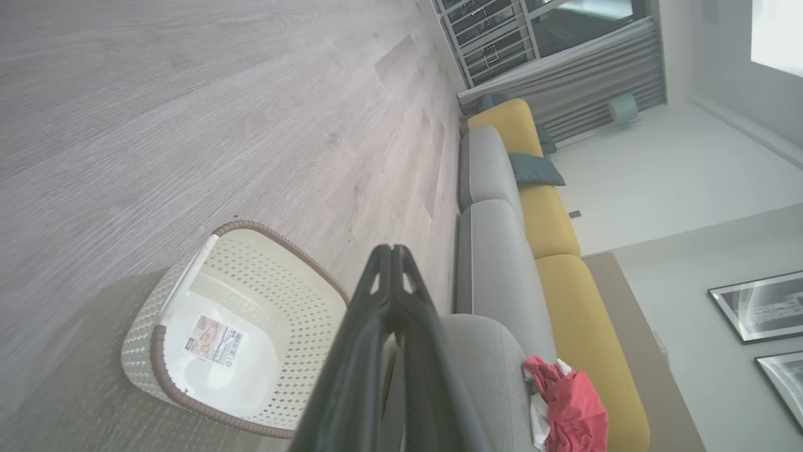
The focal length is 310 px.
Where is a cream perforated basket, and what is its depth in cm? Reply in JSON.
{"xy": [233, 331], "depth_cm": 50.3}
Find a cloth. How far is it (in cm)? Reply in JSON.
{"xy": [573, 430], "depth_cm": 61.7}
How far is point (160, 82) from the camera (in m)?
0.53
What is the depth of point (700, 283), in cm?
237.8
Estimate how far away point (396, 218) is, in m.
1.23
